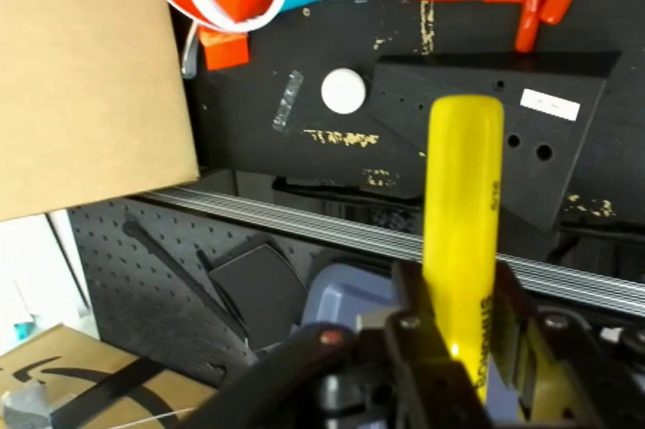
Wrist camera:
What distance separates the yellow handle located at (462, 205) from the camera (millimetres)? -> 145 mm
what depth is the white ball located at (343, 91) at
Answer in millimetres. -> 500 mm
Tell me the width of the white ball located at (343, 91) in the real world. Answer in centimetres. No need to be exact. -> 4 cm
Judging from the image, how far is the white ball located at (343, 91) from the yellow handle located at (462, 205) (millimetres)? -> 377 mm
